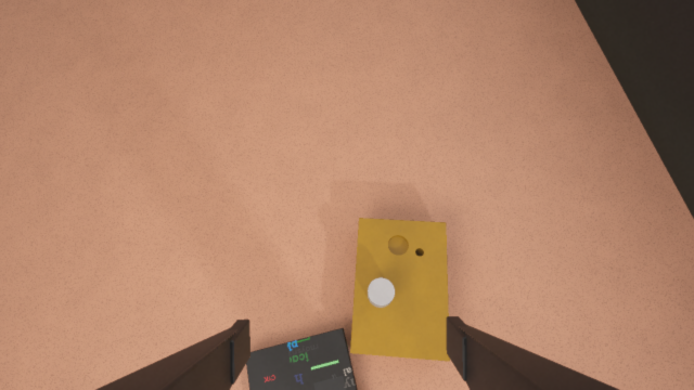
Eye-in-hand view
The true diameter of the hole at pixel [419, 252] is 0.011 metres.
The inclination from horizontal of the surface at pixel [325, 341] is 0°.
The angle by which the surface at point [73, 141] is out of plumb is 90°.
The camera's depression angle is 68°.
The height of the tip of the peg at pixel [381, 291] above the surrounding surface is 0.035 metres.
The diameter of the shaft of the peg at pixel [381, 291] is 0.031 metres.
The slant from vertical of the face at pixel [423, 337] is 90°.
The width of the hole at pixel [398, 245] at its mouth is 0.027 metres.
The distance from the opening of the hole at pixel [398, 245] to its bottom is 0.008 metres.
